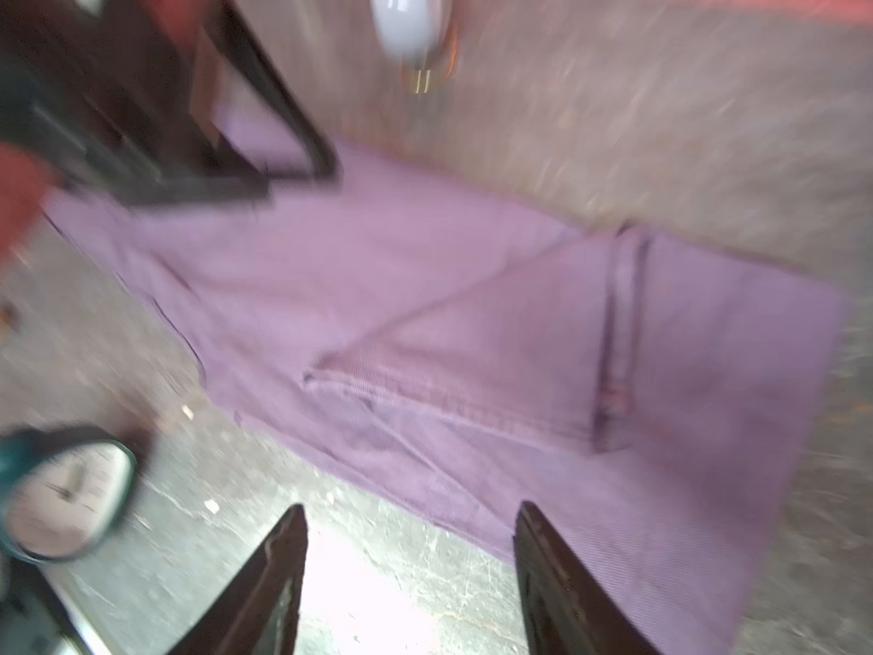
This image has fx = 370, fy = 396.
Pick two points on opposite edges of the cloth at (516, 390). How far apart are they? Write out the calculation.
True size ≈ 68.1 cm
Edge pixels: (65, 235), (787, 483)
Apparent size = √((787 − 65)² + (483 − 235)²) = 763 px
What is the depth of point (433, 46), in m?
0.35
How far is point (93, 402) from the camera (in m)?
0.35
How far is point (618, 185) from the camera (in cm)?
30.6
